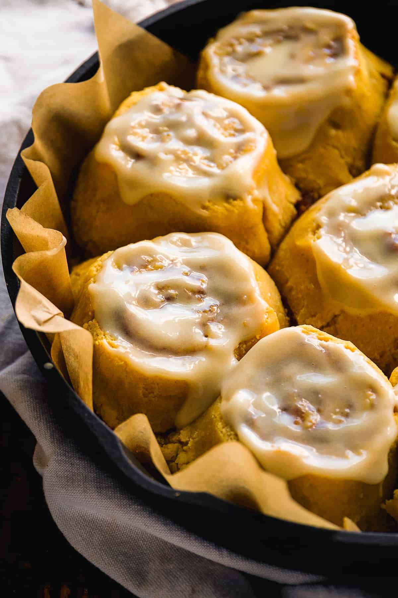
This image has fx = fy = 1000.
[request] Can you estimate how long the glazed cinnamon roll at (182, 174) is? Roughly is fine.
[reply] 70 mm
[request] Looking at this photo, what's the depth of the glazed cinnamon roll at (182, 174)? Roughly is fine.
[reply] 332 mm
